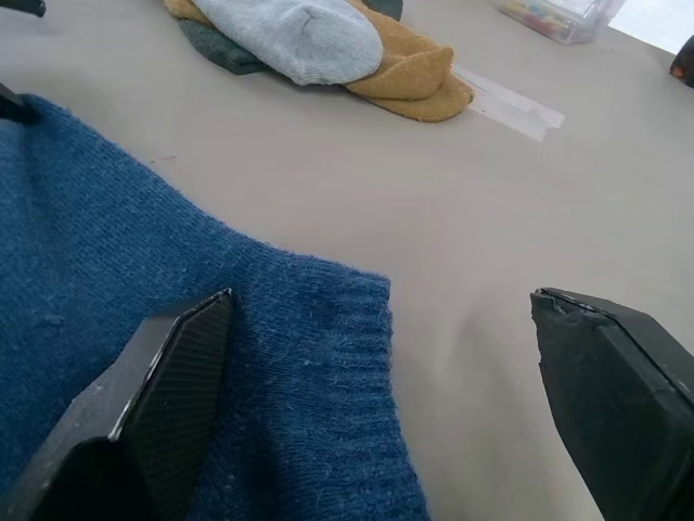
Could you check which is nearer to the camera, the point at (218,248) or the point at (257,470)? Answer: the point at (257,470)
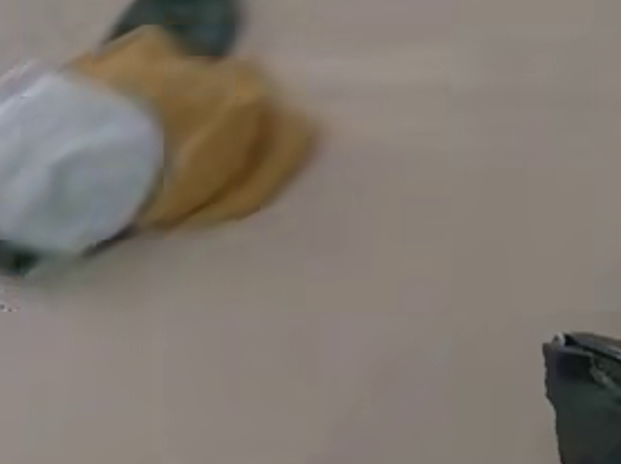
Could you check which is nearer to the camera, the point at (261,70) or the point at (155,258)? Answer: the point at (155,258)
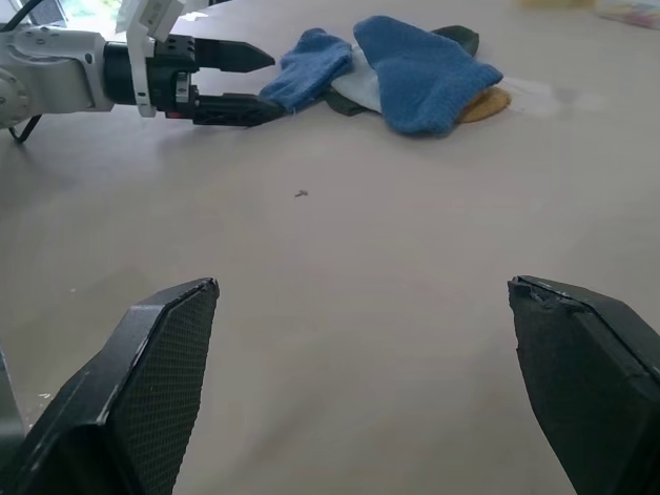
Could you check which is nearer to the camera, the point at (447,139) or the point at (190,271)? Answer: the point at (190,271)
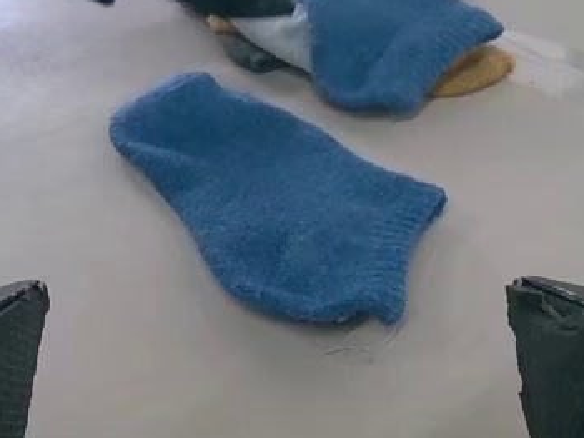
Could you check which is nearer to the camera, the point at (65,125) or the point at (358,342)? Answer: the point at (358,342)
